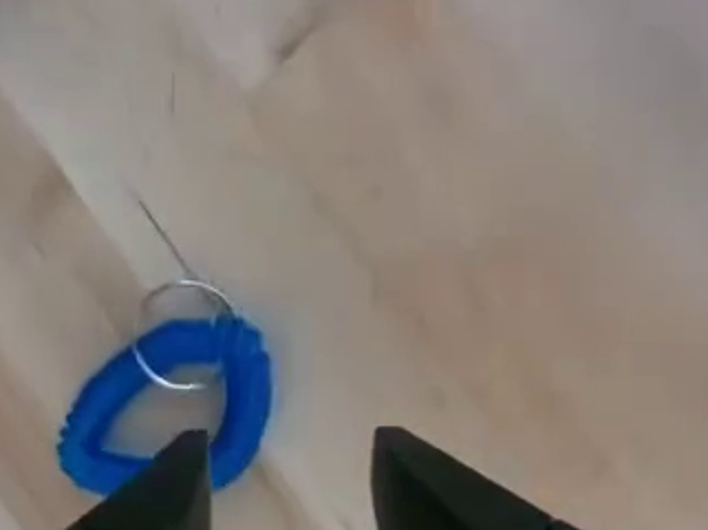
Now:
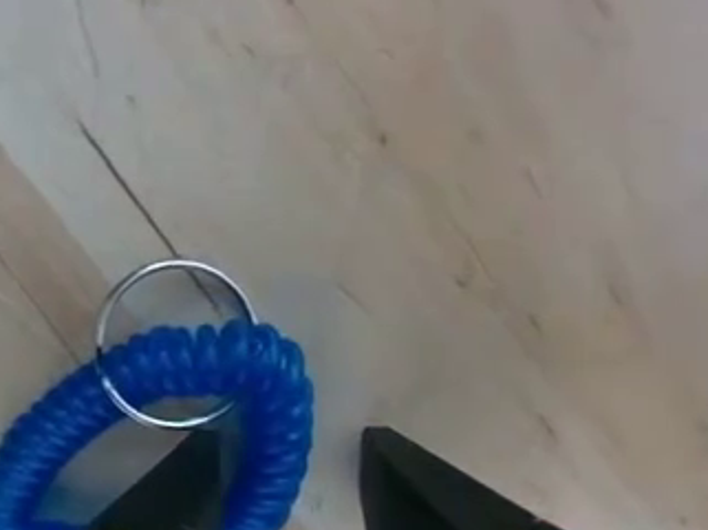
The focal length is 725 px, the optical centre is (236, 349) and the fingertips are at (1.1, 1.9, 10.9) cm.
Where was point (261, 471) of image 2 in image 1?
[239, 417]
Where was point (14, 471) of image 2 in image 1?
[85, 416]
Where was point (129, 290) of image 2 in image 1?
[157, 297]
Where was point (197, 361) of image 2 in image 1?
[195, 340]
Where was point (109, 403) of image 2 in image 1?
[142, 373]
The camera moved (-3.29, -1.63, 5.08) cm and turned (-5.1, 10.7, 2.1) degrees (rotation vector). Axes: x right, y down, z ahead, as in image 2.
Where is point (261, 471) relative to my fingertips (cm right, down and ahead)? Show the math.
Match in image 1: (239, 417)
Lens distortion: small
Without the rotation = (239, 417) rotated by (5.1, -10.7, -2.1) degrees = (104, 355)
Disparity in x = 104 - 261 = -157 px
Pixels from centre = 104 - 236 = -132 px
Depth = (focal length * move right - pixels from centre * move ahead) / disparity = (725 * (-3.29) - (-132) * 5.08) / (-157) = (-2385.25 - (-670.56)) / (-157) = -1714.69 / (-157) = 10.9 cm
Right of the camera = (x - centre x) * depth / focal length = (261 - 236) * 10.9 / 725 = 0.4 cm
Down from the camera = (y - centre y) * depth / focal length = (471 - 349) * 10.9 / 725 = 1.8 cm
From the fingertips = (right, down, depth) - fingertips = (0.4, 1.8, 10.9) - (1.1, 1.9, 10.9) = (-0.7, -0.1, 0.0) cm
Between the fingers? yes
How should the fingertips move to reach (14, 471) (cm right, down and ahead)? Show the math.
Match in image 1: (85, 416)
Lens distortion: small
Without the rotation = (85, 416) rotated by (5.1, -10.7, -2.1) degrees = (-61, 361)
Disparity in y = 361 - 471 = -110 px
Pixels from centre = 361 - 349 = 12 px
Depth = (focal length * move down - pixels from centre * move ahead) / disparity = (725 * (-1.63) - 12 * 5.08) / (-110) = (-1181.75 - 60.96) / (-110) = -1242.71 / (-110) = 11.3 cm
Right of the camera = (x - centre x) * depth / focal length = (14 - 236) * 11.3 / 725 = -3.5 cm
Down from the camera = (y - centre y) * depth / focal length = (471 - 349) * 11.3 / 725 = 1.9 cm
From the fingertips = (right, down, depth) - fingertips = (-3.5, 1.9, 11.3) - (1.1, 1.9, 10.9) = (-4.6, 0.0, 0.4) cm
Between the fingers? maybe
